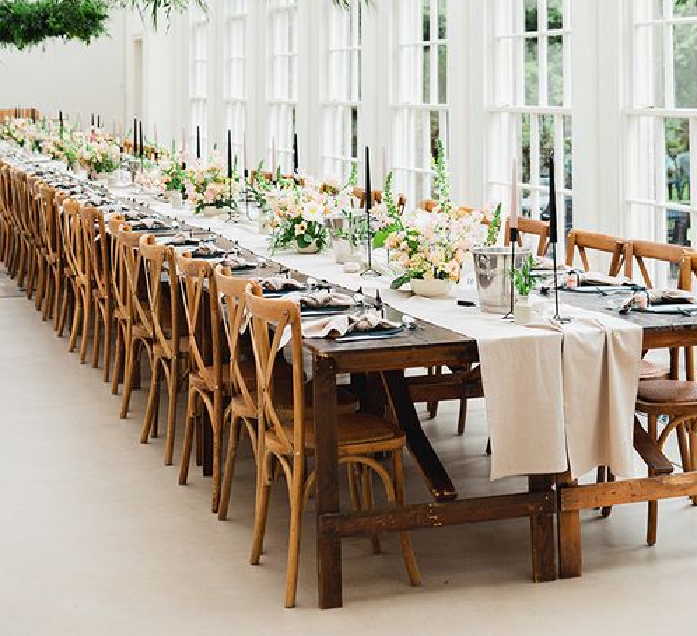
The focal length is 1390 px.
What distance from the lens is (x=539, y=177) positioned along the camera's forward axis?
360 inches

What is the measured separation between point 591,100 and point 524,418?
4.58 meters

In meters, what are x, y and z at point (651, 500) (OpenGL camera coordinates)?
(0.92, -0.55, -4.20)

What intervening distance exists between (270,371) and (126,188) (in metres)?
6.81

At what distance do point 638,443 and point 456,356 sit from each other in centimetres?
69

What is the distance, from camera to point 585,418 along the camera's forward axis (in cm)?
400

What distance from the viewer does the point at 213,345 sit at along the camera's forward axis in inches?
190

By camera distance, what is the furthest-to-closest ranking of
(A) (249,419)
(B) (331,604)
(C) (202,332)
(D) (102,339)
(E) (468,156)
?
(E) (468,156) → (D) (102,339) → (C) (202,332) → (A) (249,419) → (B) (331,604)

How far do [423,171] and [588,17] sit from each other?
329 cm

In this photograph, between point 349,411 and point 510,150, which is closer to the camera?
point 349,411

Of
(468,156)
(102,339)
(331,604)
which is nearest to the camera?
(331,604)

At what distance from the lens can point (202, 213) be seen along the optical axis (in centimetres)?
827

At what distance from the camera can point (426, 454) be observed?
4.24 m

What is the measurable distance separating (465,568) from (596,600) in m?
0.45

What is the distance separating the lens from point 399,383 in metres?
4.62

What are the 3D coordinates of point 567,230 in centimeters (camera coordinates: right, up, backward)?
(139, 56, -877)

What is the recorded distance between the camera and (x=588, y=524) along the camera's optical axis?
4.57 metres

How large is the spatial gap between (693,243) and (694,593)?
379 centimetres

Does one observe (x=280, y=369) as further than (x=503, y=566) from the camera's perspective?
Yes

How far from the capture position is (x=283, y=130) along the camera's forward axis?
15.4 meters

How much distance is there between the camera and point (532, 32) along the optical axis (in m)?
9.17

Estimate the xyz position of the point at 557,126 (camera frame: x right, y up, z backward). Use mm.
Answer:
(1344, 1226, -8833)
